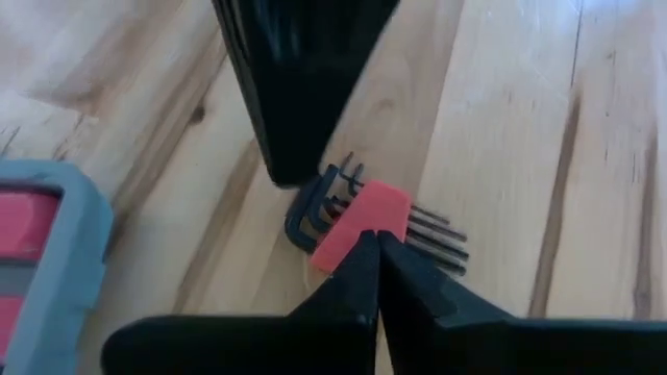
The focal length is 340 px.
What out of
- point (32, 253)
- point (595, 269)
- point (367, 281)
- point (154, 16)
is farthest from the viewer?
point (154, 16)

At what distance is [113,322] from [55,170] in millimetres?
51

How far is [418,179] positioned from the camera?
129 millimetres

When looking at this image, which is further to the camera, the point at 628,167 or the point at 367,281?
the point at 628,167

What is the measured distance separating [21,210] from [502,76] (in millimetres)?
180

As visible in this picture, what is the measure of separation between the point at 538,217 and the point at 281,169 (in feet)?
0.32

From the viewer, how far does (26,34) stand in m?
0.15

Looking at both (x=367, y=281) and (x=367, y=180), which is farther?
(x=367, y=180)

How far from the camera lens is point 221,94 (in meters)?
0.14

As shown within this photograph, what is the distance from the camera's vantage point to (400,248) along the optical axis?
0.09 m

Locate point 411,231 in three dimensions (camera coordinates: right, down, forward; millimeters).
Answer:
(27, 15, 121)

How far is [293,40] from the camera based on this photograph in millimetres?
67

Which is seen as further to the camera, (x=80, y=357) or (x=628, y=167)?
(x=628, y=167)

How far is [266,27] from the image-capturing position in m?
0.06

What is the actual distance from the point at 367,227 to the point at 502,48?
0.11 m

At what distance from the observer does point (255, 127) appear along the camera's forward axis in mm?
83

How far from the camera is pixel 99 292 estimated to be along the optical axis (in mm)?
111

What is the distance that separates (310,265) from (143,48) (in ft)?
0.41

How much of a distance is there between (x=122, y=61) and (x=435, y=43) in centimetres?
14.1

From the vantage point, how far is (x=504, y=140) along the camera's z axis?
0.447 ft

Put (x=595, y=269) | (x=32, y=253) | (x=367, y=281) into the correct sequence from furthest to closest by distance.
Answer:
(x=595, y=269) → (x=32, y=253) → (x=367, y=281)

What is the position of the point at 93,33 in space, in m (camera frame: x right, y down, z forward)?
(-0.112, -0.072, 0.154)

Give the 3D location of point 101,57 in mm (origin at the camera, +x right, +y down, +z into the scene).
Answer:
(-105, -59, 149)
